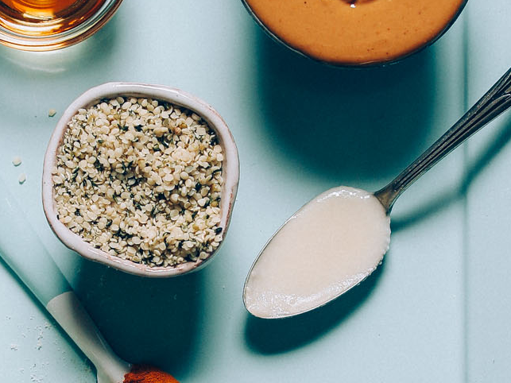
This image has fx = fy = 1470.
Query: Looking at this photo, what's the depth of the light blue enamel tray @ column 296, row 127? No need to be exact.
Result: Approx. 0.50 m
Query: From the camera, how far is pixel column 345, row 241? No need to be exact.
Result: Approx. 0.50 m
Query: Tell me how far it is between pixel column 345, row 241 and the light blue enamel tray @ column 296, row 127. No need to be exact.
Result: Approx. 0.04 m
Query: Guess how far the metal spoon @ column 361, row 216 is from the lens. No need to be exact.
Result: Approx. 0.50 m
Query: How far is the white ceramic bowl @ column 170, row 100 from where the picture was taken? No need to be exact.
Result: Approx. 0.47 m
